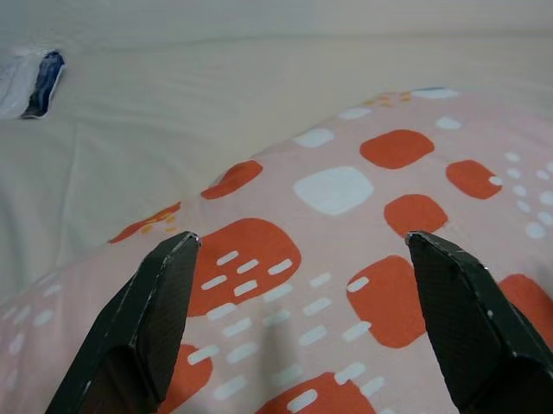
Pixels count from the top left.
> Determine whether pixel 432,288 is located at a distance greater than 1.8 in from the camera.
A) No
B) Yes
B
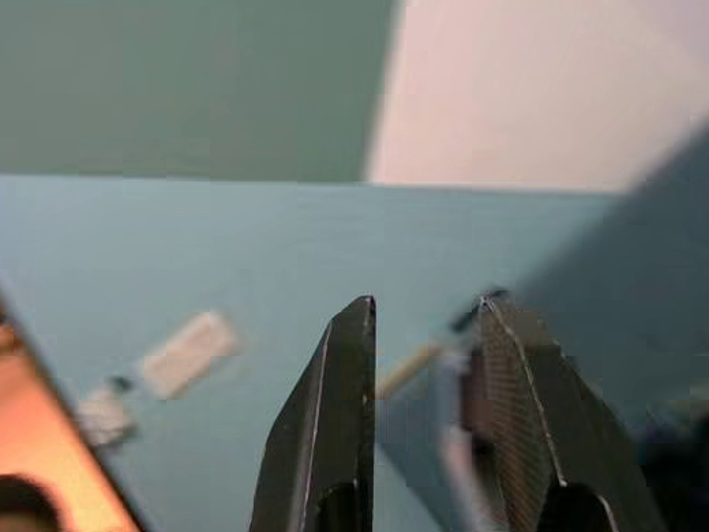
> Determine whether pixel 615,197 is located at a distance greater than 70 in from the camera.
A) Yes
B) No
B
